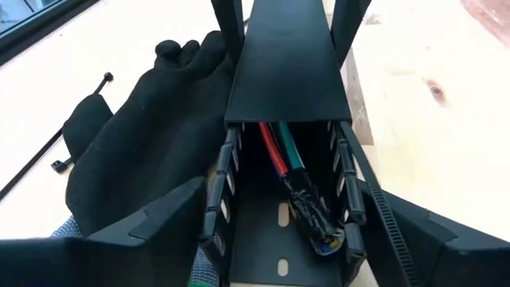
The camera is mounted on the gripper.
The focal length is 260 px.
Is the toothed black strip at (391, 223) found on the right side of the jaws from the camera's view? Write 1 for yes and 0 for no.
1
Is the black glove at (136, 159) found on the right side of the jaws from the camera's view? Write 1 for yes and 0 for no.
0
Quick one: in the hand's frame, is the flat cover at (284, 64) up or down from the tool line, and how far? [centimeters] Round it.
up: 5 cm
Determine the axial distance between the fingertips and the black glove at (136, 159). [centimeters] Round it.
~3 cm
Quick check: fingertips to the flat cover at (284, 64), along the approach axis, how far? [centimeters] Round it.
~4 cm
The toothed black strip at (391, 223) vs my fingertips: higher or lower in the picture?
lower
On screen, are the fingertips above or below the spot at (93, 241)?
above
